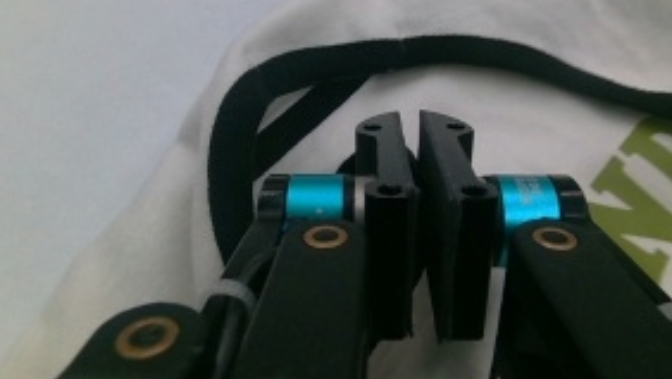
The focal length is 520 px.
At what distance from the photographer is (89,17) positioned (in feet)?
0.53

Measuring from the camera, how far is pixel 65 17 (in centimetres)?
16.1

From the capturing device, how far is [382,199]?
8.0cm

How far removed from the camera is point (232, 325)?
6.7 cm

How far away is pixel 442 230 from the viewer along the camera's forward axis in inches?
3.36

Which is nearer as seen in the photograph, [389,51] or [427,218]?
[427,218]

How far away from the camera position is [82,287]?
0.11 meters

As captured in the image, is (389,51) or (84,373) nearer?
(84,373)

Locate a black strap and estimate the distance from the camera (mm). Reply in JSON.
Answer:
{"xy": [480, 53], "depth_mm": 138}

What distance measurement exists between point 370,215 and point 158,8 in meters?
0.12

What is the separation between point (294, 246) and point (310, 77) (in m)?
0.07

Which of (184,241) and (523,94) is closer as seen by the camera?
(184,241)

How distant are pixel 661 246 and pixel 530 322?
73 mm

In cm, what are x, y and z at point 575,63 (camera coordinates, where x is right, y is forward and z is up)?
(6.8, 14.1, 3.6)

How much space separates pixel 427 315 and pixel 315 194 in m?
0.03

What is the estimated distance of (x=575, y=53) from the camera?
14.2 centimetres

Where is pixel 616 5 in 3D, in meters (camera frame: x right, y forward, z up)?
(0.084, 0.147, 0.055)

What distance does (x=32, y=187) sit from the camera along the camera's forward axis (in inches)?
5.39
